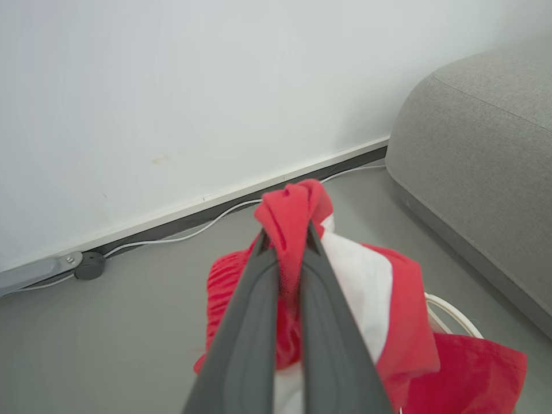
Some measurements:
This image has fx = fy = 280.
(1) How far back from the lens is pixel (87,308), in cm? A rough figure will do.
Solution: 51 centimeters
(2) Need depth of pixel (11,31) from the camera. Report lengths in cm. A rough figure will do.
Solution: 31 centimeters
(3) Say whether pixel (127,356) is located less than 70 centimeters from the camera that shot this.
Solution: Yes
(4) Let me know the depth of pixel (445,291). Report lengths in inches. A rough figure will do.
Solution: 20 inches
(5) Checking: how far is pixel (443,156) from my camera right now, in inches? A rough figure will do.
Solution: 18 inches
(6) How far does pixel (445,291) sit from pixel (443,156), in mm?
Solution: 241 millimeters
